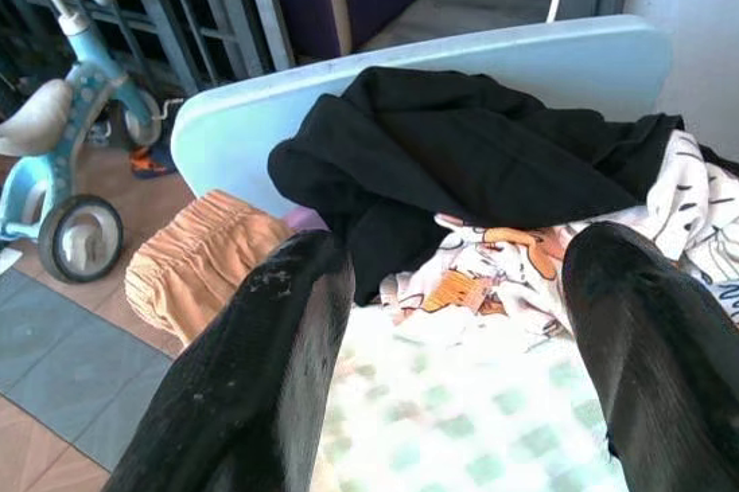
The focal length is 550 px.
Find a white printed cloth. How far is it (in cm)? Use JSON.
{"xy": [528, 269], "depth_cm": 27.3}
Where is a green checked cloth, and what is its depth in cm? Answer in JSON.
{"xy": [461, 444], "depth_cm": 24.3}
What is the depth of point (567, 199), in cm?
29.6
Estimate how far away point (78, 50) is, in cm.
109.6
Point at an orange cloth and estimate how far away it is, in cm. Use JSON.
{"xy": [193, 269], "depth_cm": 30.4}
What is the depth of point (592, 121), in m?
0.318
